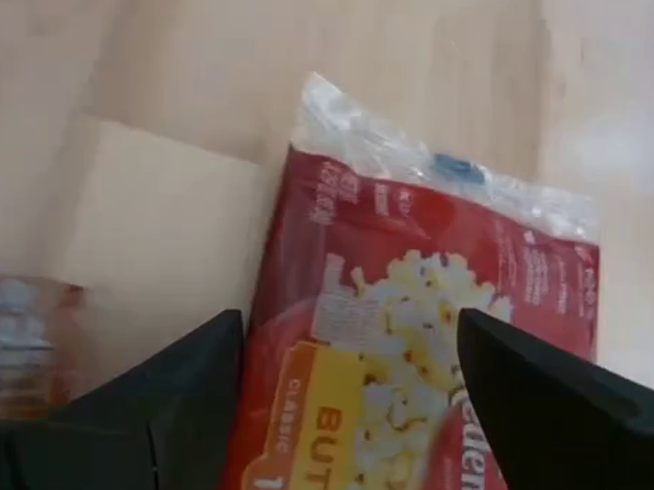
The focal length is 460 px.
Query: Of the surface at 531,364 and the surface at 544,164, which has the smaller depth?
Result: The surface at 531,364
Query: Of the surface at 261,378 and the surface at 516,35, which has the smaller depth?
Result: The surface at 261,378
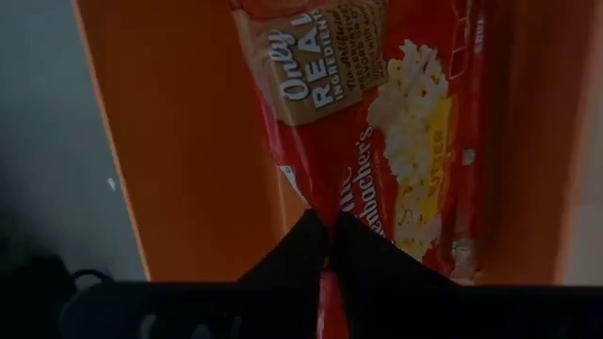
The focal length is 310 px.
Query: Of the surface at 347,199 and the surface at 126,89, which has the smaller depth?
Result: The surface at 347,199
Query: Of the surface at 30,213 and the surface at 154,37, which has the smaller depth?
Result: The surface at 154,37
